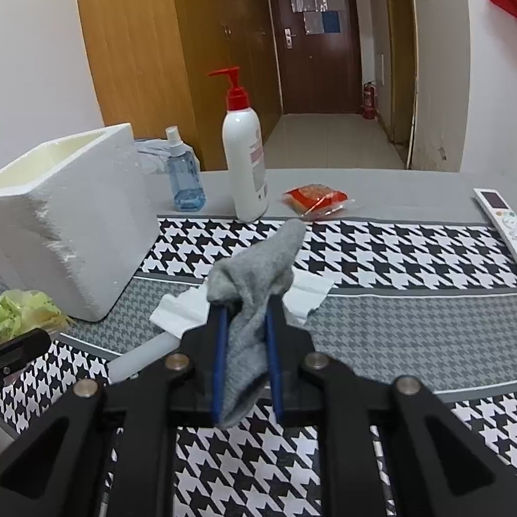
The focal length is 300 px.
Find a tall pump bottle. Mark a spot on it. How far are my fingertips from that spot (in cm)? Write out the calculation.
Where the fingertips would meet: pixel (247, 308), depth ~ 12.9 cm
Tall pump bottle: pixel (244, 156), depth ~ 34.1 cm
Ahead = object depth - fingertip depth = 34.1 - 12.9 = 21.2 cm
Right of the fingertips ~ -0.1 cm
Down from the fingertips ~ -11.6 cm
Total distance = sqrt(ahead**2 + right**2 + down**2) = sqrt(21.2**2 + (-0.1)**2 + (-11.6)**2) = 24.2 cm
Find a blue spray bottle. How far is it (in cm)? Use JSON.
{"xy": [184, 173], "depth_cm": 41.0}
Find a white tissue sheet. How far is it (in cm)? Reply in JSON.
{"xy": [308, 289], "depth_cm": 27.7}
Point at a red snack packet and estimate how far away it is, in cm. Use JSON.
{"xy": [316, 197], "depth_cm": 37.2}
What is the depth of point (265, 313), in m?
0.106
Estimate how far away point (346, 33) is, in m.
2.803
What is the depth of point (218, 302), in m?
0.103
